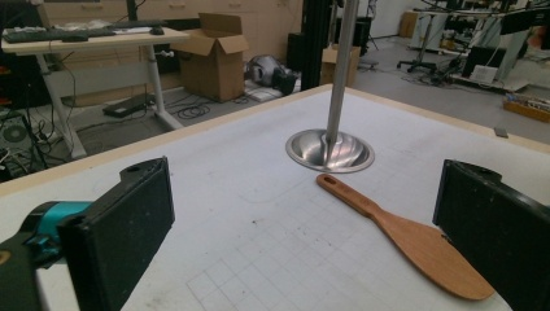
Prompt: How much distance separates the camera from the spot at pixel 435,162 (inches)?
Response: 18 inches

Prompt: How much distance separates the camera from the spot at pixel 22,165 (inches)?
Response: 53 inches

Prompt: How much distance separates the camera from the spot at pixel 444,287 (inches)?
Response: 10 inches

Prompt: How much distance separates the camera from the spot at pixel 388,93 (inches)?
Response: 111 inches

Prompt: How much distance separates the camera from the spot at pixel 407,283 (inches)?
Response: 10 inches

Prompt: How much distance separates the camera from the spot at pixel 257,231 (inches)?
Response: 13 inches

